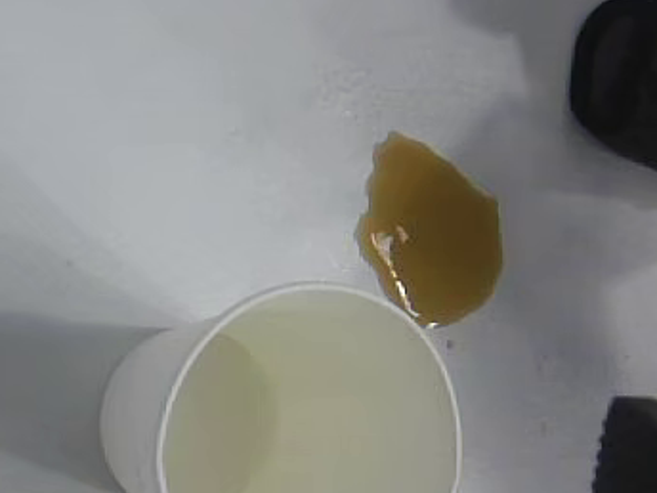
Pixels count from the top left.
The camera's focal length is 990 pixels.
Which is further off, the point at column 531, row 144 or the point at column 148, row 226?
Answer:
the point at column 531, row 144
Which is further off, the point at column 25, row 106 or the point at column 491, row 396?
Answer:
the point at column 491, row 396
Which is further off, the point at column 474, row 27 or the point at column 258, row 132?
Answer:
the point at column 474, row 27
Guess how far the point at column 344, row 234 is from the lens.
Answer:
roughly 303 millimeters
